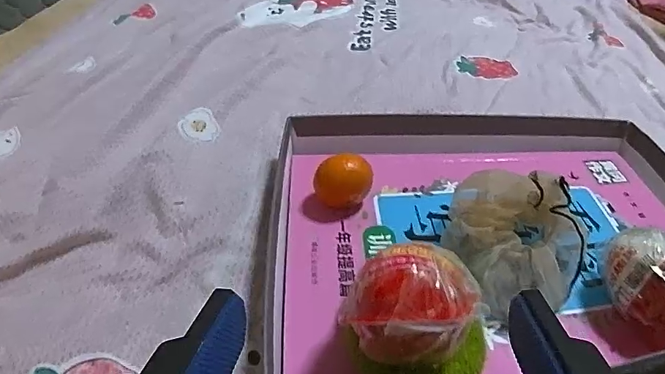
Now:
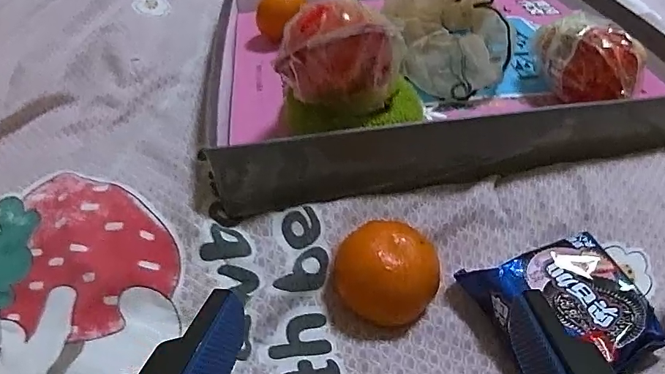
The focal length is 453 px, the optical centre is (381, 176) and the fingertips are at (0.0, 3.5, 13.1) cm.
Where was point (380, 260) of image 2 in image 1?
out of view
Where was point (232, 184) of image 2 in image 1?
out of view
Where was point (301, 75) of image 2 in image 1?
[372, 342]
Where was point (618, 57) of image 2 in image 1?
out of view
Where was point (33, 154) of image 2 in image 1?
[69, 302]
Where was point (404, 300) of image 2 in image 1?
out of view
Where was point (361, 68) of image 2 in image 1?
[436, 348]
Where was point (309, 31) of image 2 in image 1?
[385, 302]
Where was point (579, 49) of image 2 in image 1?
[650, 281]
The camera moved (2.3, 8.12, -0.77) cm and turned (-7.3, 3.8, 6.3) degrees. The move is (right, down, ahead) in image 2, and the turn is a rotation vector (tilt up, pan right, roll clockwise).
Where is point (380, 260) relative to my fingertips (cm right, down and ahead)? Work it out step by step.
Match in image 1: out of view, so can't triangulate
Estimated depth ≈ 15.5 cm
Right of the camera = (x − centre x) × depth ÷ focal length = (380 − 381) × 15.5 ÷ 453 = 0.0 cm
Down from the camera = (y − centre y) × depth ÷ focal length = (260 − 176) × 15.5 ÷ 453 = 2.9 cm
Offset = (right, down, depth) − fingertips = (0.0, 2.9, 15.5) − (0.0, 3.5, 13.1) = (0.0, -0.6, 2.4) cm
Between the fingers? no
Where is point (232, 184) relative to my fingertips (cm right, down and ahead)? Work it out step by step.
Match in image 1: out of view, so can't triangulate
Estimated depth ≈ 18.0 cm
Right of the camera ≈ -6.2 cm
Down from the camera ≈ 0.3 cm
Offset = (right, down, depth) − fingertips = (-6.2, 0.3, 18.0) − (0.0, 3.5, 13.1) = (-6.2, -3.2, 4.9) cm
Between the fingers? no
